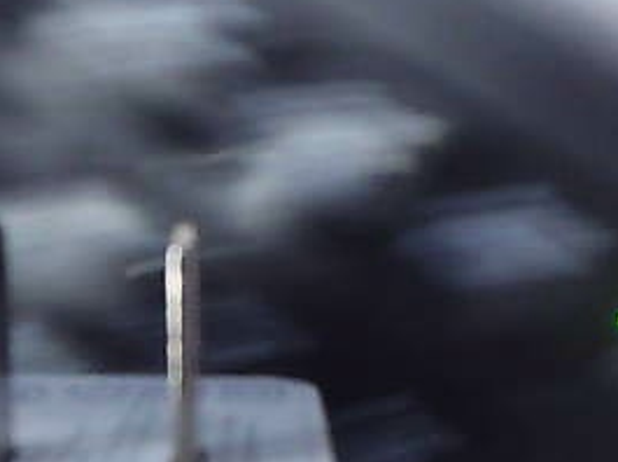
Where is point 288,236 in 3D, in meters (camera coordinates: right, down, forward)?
(-0.002, 0.001, 0.105)

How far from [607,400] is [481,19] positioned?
0.038 m

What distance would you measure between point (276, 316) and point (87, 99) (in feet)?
0.095

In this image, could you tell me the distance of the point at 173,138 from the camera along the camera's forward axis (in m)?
0.106

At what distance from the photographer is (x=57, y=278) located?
0.111 m

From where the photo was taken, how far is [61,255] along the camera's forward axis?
0.111 meters

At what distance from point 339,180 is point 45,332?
0.036 meters

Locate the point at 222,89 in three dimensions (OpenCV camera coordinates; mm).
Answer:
(-8, -14, 104)

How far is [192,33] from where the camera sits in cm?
10.3

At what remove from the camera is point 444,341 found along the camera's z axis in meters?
0.104

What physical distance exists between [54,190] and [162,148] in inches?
0.51

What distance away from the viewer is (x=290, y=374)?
0.354 feet

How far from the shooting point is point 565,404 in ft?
0.340

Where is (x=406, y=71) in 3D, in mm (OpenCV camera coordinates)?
(9, -15, 101)

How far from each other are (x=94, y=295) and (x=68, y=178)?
0.013 meters

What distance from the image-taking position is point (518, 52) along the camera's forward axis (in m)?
0.100

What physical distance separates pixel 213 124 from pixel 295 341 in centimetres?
2.3

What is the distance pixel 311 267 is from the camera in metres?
0.105
